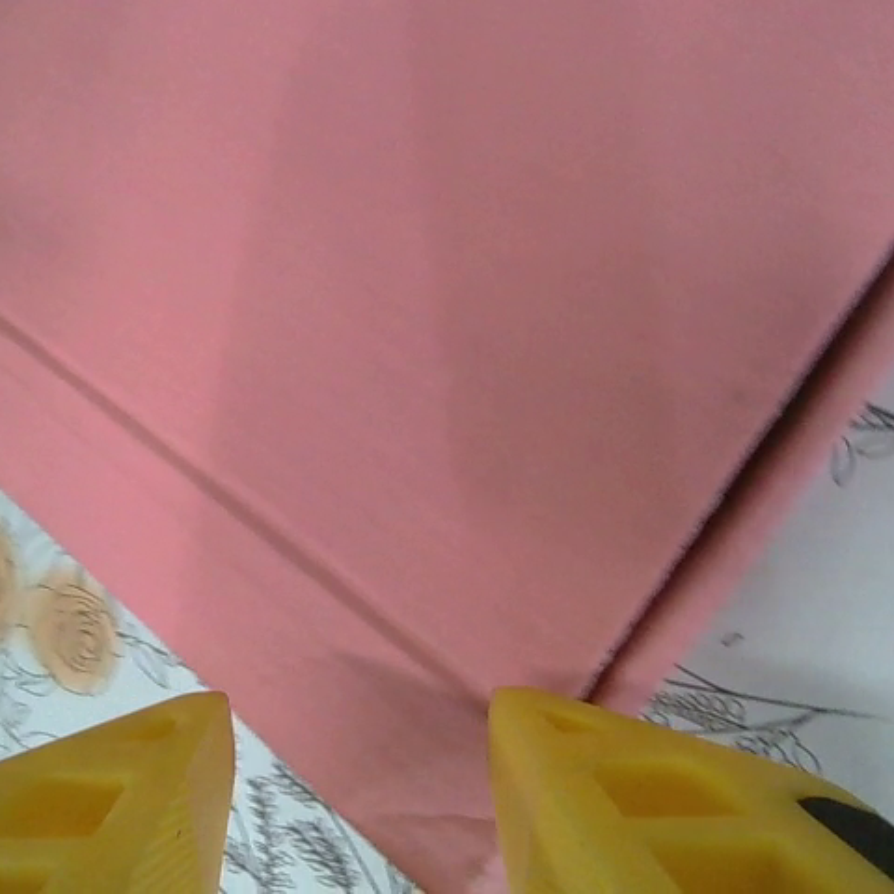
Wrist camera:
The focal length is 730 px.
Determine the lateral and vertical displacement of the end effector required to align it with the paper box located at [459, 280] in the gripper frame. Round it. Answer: The gripper should go 1 centimetre right and 5 centimetres up.
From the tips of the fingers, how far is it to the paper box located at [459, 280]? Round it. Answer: 6 centimetres from the fingertips.
